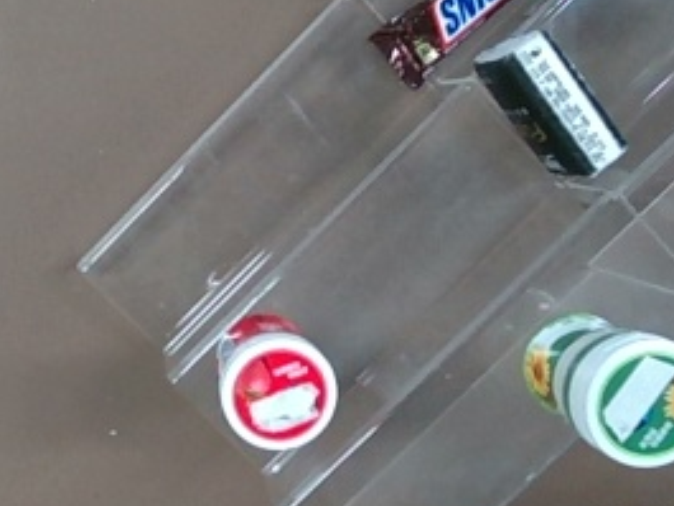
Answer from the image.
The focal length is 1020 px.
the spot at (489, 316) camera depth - 63.8 centimetres
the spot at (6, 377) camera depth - 60.9 centimetres
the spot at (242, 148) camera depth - 61.2 centimetres
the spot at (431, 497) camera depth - 62.4 centimetres
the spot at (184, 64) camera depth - 60.4 centimetres
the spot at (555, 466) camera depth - 68.0 centimetres
